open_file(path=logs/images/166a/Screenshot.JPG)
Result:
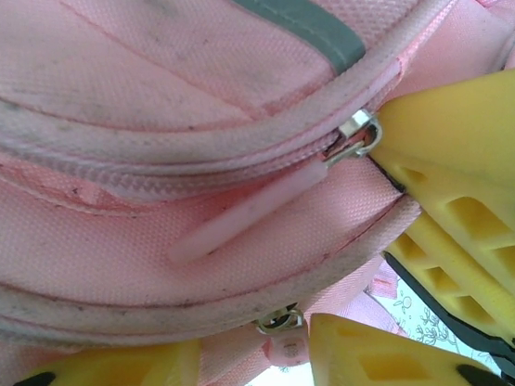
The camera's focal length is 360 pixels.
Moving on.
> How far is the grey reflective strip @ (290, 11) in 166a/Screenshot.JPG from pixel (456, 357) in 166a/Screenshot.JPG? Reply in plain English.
The grey reflective strip @ (290, 11) in 166a/Screenshot.JPG and pixel (456, 357) in 166a/Screenshot.JPG are 0.074 metres apart.
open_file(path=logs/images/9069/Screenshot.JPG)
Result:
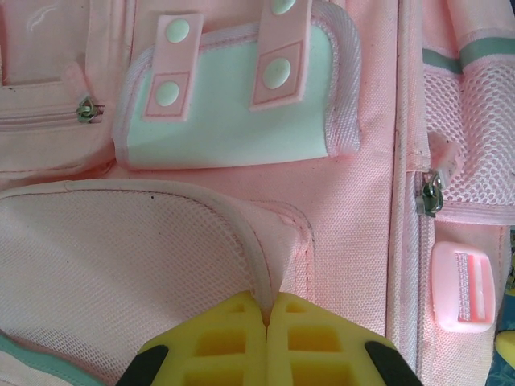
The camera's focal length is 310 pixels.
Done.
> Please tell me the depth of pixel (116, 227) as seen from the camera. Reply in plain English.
Pixel (116, 227) has a depth from the camera of 0.106 metres.
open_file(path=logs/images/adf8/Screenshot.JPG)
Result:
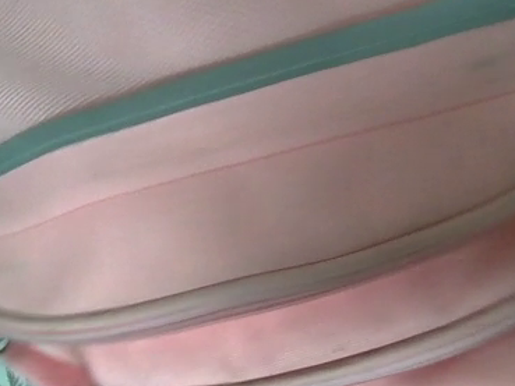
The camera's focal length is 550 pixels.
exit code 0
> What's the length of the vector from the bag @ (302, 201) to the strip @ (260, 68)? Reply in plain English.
The strip @ (260, 68) lies at a distance from the bag @ (302, 201) of about 0.037 metres.
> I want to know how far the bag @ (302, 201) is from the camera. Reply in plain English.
The depth at the bag @ (302, 201) is 0.142 metres.
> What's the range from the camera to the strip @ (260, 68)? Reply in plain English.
The distance between the lens and the strip @ (260, 68) is 0.148 metres.
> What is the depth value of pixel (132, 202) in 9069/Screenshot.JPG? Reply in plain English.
The camera sees pixel (132, 202) in 9069/Screenshot.JPG at a depth of 0.102 metres.
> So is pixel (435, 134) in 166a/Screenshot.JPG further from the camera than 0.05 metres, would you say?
Yes
